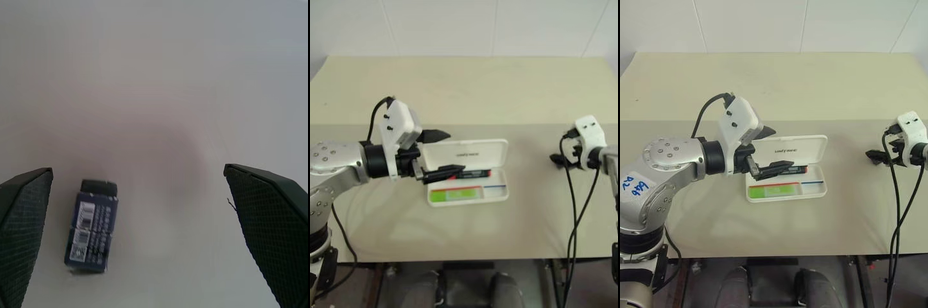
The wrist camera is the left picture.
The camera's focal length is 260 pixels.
Looking at the picture, what's the actual width of the small dark blue labelled block at (92, 228)?

About 1.5 cm

Before I go further, how long is the small dark blue labelled block at (92, 228)?

About 3.3 cm

